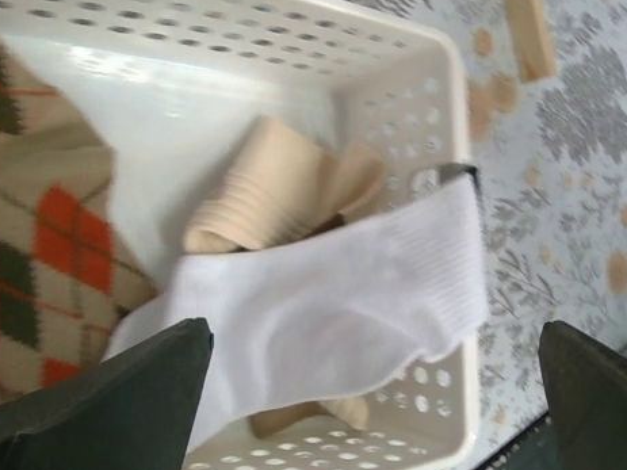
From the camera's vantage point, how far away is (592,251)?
474 millimetres

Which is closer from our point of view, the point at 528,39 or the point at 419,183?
the point at 419,183

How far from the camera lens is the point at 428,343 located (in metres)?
0.26

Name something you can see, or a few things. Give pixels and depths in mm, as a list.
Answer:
- brown-red argyle sock (10, 211): 238 mm
- white sock (335, 304): 275 mm
- white slotted basket (454, 130): 280 mm
- beige sock (268, 182): 295 mm

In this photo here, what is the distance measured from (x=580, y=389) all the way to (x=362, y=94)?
251mm

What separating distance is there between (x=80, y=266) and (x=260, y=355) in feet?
0.28

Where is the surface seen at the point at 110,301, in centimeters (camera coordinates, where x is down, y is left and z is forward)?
(2.9, 8.7, 26.2)

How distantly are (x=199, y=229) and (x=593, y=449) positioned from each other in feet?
0.64

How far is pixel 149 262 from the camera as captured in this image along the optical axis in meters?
0.28

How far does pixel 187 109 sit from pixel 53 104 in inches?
2.49

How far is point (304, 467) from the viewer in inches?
10.04

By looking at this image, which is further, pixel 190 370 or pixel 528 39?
pixel 528 39

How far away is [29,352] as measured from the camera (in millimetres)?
231

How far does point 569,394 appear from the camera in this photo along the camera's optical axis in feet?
0.39

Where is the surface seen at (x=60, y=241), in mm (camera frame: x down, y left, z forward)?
(3, 102, 249)

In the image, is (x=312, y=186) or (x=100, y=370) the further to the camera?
(x=312, y=186)

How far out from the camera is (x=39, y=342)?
0.23 meters

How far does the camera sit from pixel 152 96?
0.947 ft
